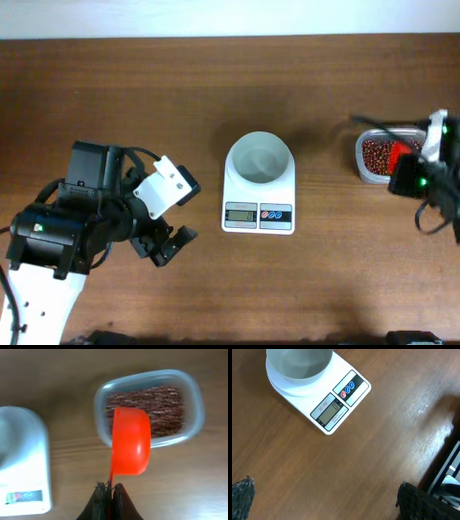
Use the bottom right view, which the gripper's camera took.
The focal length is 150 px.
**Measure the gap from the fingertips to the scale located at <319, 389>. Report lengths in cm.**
26

